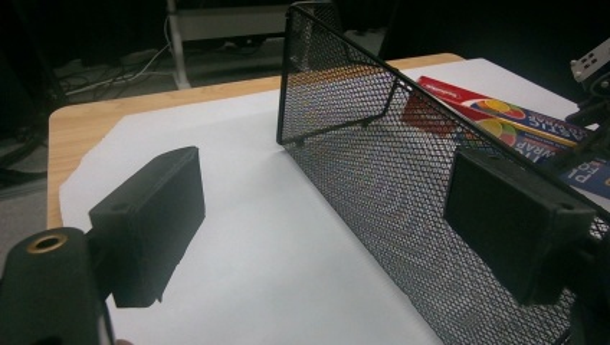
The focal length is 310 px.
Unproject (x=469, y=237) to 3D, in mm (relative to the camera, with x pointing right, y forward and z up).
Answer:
(49, 92, -19)

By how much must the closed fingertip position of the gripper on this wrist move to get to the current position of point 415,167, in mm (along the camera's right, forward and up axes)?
(70, 104, -1)

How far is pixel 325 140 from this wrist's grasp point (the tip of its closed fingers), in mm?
188

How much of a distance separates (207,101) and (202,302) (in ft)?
0.994

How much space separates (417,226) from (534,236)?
0.159m

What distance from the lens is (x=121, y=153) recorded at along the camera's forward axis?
340 mm

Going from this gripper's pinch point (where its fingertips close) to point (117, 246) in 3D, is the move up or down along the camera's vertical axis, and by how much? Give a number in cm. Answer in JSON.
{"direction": "down", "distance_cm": 2.1}

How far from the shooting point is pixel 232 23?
1.740 metres

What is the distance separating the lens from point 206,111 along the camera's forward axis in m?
0.419

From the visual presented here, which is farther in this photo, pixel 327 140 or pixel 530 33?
pixel 530 33

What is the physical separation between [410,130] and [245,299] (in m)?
0.171

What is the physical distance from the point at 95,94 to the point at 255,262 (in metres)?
1.799

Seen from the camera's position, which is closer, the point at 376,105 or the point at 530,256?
the point at 530,256

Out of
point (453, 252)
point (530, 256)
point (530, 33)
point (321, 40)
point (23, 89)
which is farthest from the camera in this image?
point (23, 89)

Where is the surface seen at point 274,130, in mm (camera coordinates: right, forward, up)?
(-40, 404, 55)

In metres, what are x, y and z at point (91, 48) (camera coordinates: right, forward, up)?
(-1.258, 1.821, 0.734)

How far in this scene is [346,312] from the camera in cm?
23.7

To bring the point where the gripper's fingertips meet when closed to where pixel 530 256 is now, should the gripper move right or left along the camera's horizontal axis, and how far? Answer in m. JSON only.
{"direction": "right", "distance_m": 0.047}

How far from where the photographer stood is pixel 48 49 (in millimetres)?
1731

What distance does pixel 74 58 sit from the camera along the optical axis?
1816mm

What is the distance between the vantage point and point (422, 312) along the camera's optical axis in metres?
0.240

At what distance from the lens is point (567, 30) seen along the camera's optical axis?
27.18 inches

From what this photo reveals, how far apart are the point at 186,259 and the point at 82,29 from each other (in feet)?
6.829

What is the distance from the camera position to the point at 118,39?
6.177ft

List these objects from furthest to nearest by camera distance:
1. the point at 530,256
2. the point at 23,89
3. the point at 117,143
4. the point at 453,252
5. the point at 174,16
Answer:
the point at 174,16 → the point at 23,89 → the point at 117,143 → the point at 453,252 → the point at 530,256

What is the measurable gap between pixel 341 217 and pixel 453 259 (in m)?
0.118

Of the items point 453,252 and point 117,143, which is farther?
point 117,143
